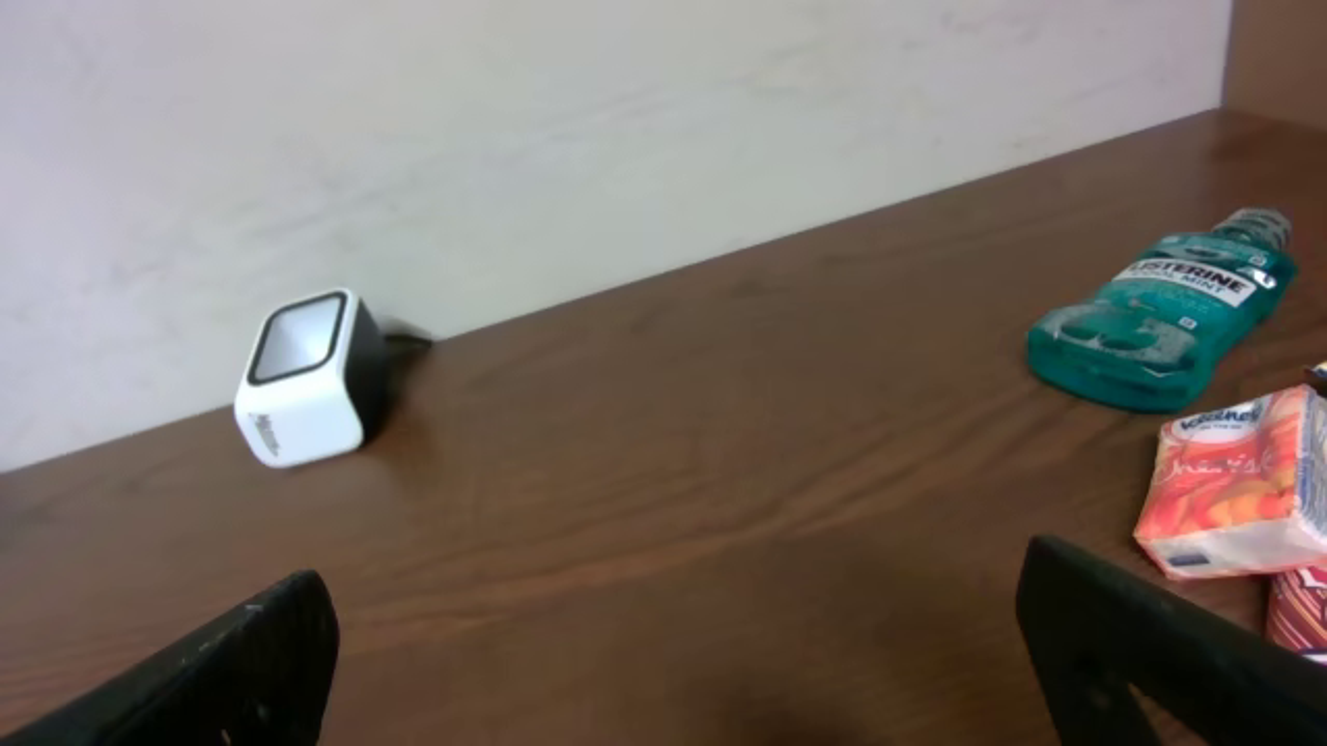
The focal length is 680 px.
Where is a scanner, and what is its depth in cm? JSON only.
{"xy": [307, 378], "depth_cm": 47.4}
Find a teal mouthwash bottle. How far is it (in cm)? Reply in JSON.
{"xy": [1158, 307], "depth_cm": 32.7}
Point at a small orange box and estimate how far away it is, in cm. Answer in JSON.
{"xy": [1240, 488], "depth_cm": 23.2}
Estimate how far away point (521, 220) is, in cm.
57.4
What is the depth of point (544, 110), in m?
0.530
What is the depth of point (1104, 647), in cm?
7.4
